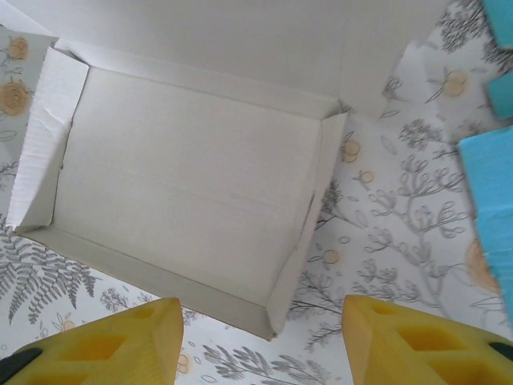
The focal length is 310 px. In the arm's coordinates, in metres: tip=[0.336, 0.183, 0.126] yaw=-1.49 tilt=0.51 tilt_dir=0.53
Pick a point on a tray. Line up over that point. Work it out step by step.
Tray: pixel (185, 193)
Where the gripper would land: (298, 253)
Error right in the picture ≈ -0.079 m
Error up in the picture ≈ 0.038 m
Picture right, in the arm's axes = (cos(yaw), sin(yaw)) = (cos(-1.49), sin(-1.49)) = (0.081, -0.997)
Picture up, in the arm's axes = (-sin(yaw), cos(yaw)) = (0.997, 0.081)
Move = error right × picture right + error up × picture up = -0.079 × (0.081, -0.997) + 0.038 × (0.997, 0.081) = (0.031, 0.082) m
Target = tip + move = (0.336, 0.183) + (0.031, 0.082) = (0.367, 0.265) m
Distance to move = √(0.031² + 0.082²) = 0.088 m
Already lined up (within 0.02 m)? 0.088 ≥ 0.02, so no
